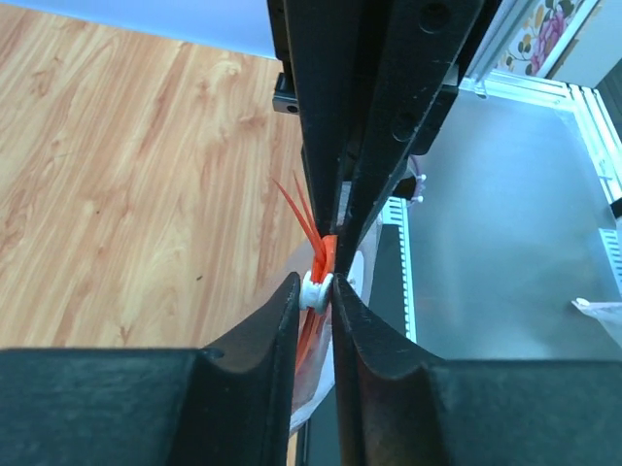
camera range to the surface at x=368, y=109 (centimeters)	11.9
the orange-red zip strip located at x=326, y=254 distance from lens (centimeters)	14.3
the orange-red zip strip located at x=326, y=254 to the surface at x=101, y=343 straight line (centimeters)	37.5
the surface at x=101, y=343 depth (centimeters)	41.0
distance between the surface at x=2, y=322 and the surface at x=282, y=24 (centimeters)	45.7
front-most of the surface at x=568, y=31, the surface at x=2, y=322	surface at x=2, y=322
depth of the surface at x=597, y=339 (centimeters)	52.1
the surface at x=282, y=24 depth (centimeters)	12.4
